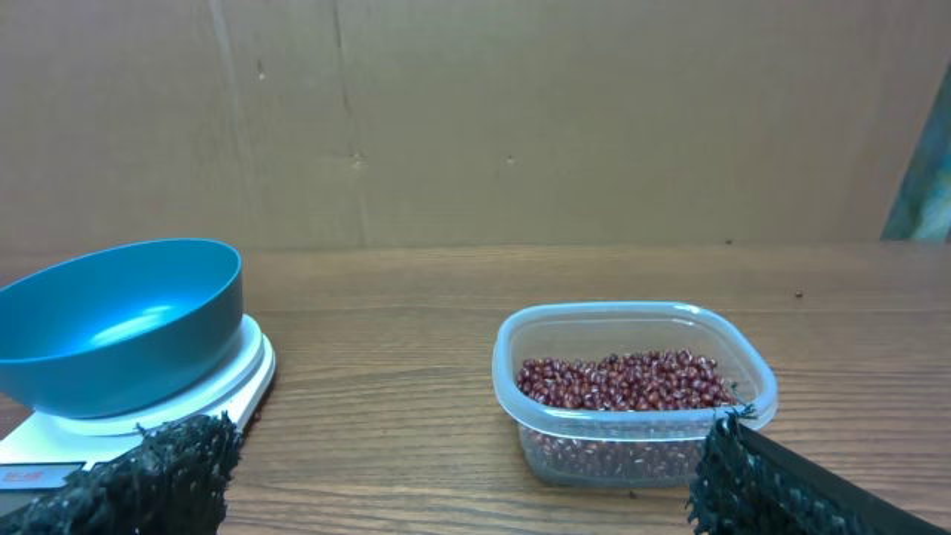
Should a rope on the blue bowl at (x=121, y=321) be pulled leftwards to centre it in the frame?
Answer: No.
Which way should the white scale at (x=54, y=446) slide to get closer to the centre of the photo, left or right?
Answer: Right.
